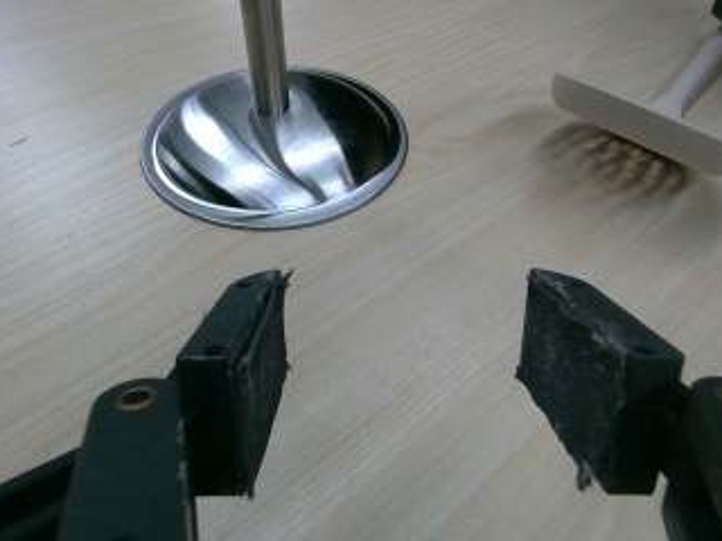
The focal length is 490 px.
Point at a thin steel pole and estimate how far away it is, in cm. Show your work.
Pixel: (276, 84)
Edges: (248, 58), (284, 55)
Apparent size = √((284 - 248)² + (58 - 55)²) = 36 px
Real size ≈ 1.7 cm
Distance from the camera = focal length × real size / apparent size = 490 × 1.7 / 36 = 23.1 cm
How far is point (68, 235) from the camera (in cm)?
22.0
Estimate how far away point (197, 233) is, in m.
0.224
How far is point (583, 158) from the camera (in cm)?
27.4
